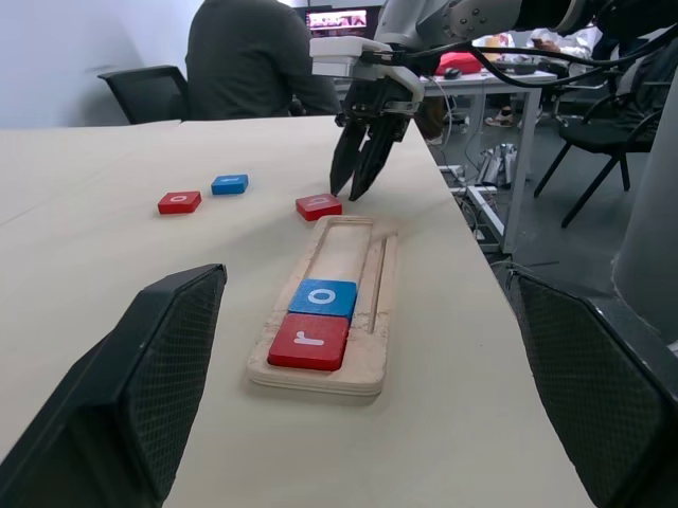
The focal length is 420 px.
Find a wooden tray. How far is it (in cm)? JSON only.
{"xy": [354, 249], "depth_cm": 27.5}
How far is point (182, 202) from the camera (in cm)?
34.9
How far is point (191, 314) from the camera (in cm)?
7.9
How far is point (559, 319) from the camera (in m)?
0.08
